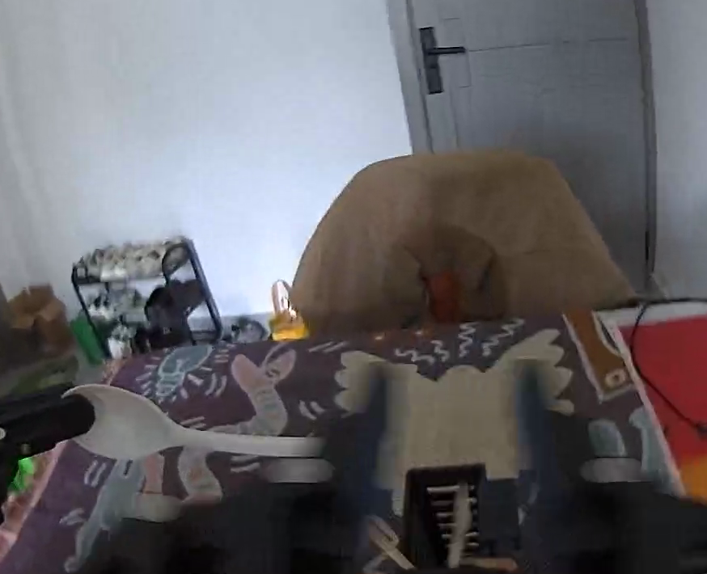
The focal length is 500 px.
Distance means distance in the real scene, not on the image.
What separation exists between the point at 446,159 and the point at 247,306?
158.0 centimetres

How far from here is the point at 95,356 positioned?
2.268 metres

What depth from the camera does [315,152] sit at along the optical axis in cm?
178.7

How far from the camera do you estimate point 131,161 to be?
77.58 inches

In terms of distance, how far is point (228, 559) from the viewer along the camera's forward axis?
0.072m

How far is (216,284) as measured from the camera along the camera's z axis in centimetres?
217.9

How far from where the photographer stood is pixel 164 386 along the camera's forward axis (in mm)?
639

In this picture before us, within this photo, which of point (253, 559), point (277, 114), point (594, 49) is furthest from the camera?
point (277, 114)

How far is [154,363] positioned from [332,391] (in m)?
0.309

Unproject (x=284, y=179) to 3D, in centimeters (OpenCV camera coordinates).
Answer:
(-27.1, -40.4, 186.5)

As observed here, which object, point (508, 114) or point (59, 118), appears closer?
point (508, 114)

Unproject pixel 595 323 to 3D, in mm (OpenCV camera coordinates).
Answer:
(282, 47, 536)

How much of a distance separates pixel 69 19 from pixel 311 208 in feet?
4.695

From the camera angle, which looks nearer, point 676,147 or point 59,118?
point 676,147

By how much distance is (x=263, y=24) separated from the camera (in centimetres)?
159.4

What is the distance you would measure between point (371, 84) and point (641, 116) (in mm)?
962

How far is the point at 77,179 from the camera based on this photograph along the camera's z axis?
82.05 inches
